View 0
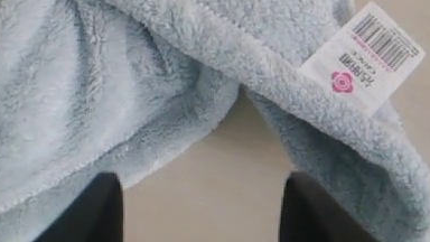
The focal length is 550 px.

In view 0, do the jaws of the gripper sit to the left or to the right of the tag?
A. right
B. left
B.
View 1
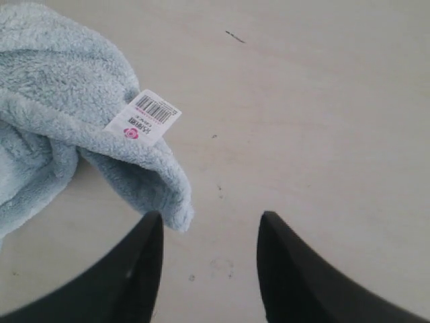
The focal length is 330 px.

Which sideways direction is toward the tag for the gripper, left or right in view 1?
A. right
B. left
B.
